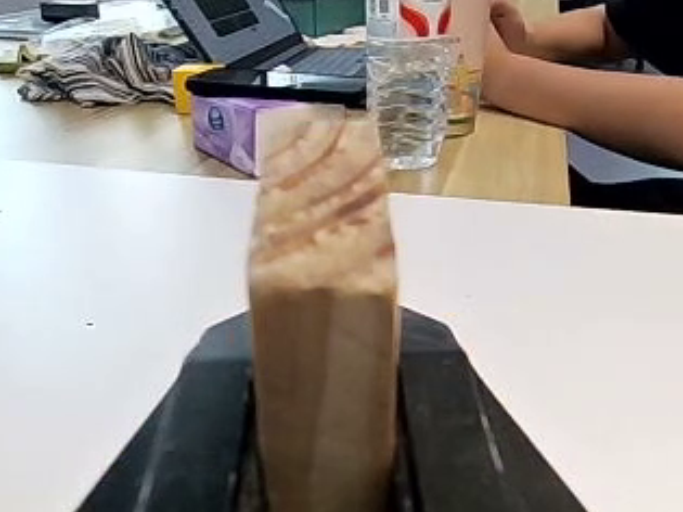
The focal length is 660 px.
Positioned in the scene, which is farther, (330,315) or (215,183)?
(215,183)

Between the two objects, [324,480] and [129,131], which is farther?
[129,131]

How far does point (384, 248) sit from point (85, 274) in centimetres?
34.8

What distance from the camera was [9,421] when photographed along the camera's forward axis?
0.262 metres

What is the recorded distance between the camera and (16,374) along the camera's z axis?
0.956 ft

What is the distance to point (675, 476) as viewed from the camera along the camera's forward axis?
0.241 m

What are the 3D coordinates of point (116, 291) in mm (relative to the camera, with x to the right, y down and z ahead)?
(-125, 20, 358)

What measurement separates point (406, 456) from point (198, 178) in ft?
1.554

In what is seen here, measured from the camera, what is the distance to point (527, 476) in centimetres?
6.2

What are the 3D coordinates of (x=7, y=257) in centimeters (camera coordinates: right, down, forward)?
(-20.4, 0.1, 39.6)

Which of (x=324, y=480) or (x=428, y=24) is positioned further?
(x=428, y=24)

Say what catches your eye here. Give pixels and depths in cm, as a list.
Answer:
- laptop (230, 7): 94.3 cm
- bottle (408, 7): 52.5 cm

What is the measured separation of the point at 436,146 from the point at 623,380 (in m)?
0.336

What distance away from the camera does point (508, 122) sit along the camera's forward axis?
2.438 ft

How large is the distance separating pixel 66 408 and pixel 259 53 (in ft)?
2.542

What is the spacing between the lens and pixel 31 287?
0.363 m

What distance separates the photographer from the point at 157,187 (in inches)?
19.68

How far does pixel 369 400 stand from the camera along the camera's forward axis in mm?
62
